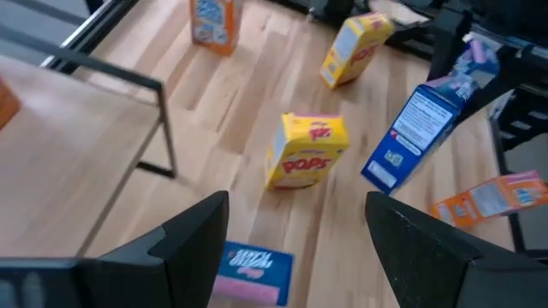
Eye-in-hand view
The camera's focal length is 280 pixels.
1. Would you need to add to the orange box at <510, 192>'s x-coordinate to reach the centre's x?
No.
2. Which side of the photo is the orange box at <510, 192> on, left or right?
Right.
